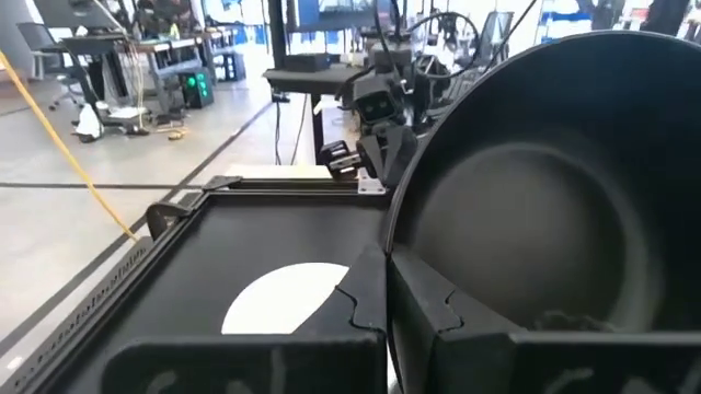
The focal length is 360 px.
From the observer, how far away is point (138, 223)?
2.245m

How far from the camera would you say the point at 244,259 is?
526 mm

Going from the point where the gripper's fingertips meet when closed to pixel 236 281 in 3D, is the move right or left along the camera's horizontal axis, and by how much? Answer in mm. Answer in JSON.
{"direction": "left", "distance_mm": 170}

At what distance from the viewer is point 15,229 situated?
2.258 meters

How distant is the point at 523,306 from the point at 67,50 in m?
4.901

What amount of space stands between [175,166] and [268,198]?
9.175 ft

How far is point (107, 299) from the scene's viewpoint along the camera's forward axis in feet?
1.419

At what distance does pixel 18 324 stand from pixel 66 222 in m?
0.957

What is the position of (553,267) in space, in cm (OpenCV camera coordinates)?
(8.9, 3.0, 15.6)

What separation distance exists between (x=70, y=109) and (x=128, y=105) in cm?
84.0

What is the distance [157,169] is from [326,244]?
3020mm

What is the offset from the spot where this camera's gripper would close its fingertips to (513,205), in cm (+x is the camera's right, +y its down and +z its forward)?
(5.9, -1.7, 4.3)

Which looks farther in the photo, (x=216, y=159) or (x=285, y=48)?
(x=216, y=159)

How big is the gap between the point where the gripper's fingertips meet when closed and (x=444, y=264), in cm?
4.6

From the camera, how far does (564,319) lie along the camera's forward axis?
0.508ft

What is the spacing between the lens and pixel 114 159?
10.785 feet

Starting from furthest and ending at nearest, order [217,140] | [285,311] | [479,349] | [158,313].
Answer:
1. [217,140]
2. [158,313]
3. [285,311]
4. [479,349]

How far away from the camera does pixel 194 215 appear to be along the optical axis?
0.624 m

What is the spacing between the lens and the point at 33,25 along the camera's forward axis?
396.0 cm

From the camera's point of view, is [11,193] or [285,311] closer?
[285,311]

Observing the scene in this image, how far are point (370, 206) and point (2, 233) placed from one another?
107.46 inches

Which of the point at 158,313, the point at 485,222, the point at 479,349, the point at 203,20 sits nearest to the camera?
the point at 479,349

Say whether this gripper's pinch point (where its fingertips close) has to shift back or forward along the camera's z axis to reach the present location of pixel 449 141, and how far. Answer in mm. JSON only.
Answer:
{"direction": "forward", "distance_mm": 27}

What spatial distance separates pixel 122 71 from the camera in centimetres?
404.6

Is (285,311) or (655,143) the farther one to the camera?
(285,311)

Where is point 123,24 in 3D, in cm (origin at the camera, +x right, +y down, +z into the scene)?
(-261.2, -199.9, 398.0)

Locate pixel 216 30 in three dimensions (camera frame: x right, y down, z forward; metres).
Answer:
(-1.894, -2.359, 4.866)
